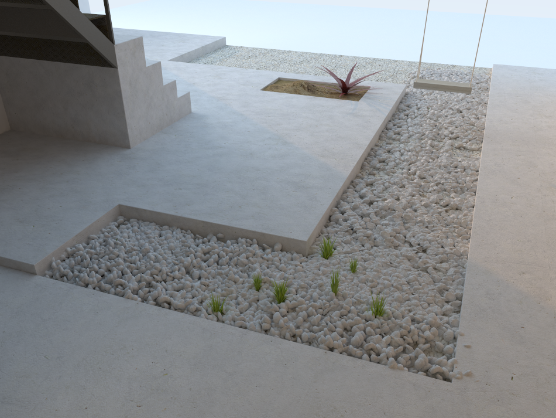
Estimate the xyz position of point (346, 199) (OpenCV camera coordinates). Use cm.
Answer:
(45, -6, 341)

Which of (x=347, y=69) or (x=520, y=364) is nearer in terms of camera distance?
(x=520, y=364)

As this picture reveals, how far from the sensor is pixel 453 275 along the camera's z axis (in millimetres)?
2620

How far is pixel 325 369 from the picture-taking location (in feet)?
6.62

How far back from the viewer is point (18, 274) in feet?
8.52

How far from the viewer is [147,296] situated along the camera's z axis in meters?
2.48

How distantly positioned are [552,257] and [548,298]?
15.7 inches

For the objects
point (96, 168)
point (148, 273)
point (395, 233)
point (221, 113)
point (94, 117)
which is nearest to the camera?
point (148, 273)

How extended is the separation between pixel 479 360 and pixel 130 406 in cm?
139

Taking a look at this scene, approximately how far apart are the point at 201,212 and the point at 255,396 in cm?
139

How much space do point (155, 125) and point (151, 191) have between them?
3.52ft

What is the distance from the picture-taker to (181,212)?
3052mm

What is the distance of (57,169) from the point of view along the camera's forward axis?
3.59 metres

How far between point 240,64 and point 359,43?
5.28 meters

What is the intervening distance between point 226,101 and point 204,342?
3.24 meters

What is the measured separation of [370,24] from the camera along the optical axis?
13.4 metres

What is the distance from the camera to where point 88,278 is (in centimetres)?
254

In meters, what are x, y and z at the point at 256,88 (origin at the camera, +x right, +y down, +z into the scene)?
(-0.22, -1.21, 5.38)

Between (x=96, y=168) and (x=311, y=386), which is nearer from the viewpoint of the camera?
(x=311, y=386)

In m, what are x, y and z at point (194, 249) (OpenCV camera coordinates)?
(-0.45, 0.22, 2.80)

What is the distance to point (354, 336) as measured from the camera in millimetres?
2172

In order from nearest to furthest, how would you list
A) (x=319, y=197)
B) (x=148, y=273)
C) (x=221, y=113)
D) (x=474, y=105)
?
1. (x=148, y=273)
2. (x=319, y=197)
3. (x=221, y=113)
4. (x=474, y=105)

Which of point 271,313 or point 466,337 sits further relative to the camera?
point 271,313
